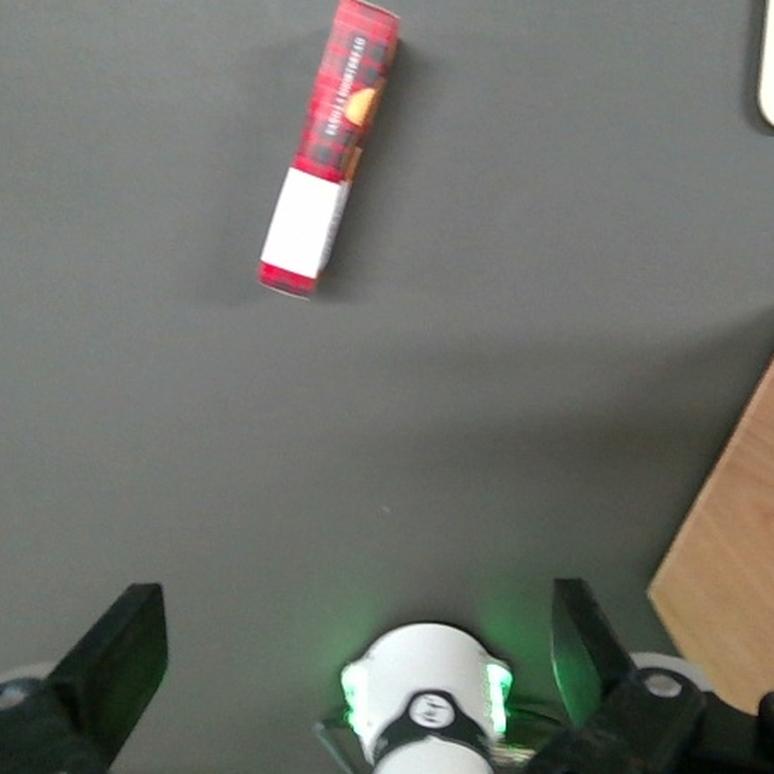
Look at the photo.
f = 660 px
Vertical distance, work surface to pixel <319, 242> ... 9.9 cm
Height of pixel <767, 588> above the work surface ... 15.3 cm
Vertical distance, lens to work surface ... 60.4 cm
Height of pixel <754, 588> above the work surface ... 14.2 cm
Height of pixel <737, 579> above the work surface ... 12.0 cm
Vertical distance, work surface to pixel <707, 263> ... 0.0 cm
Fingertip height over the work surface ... 46.7 cm
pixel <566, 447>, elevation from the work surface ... 0.0 cm
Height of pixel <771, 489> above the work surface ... 9.8 cm
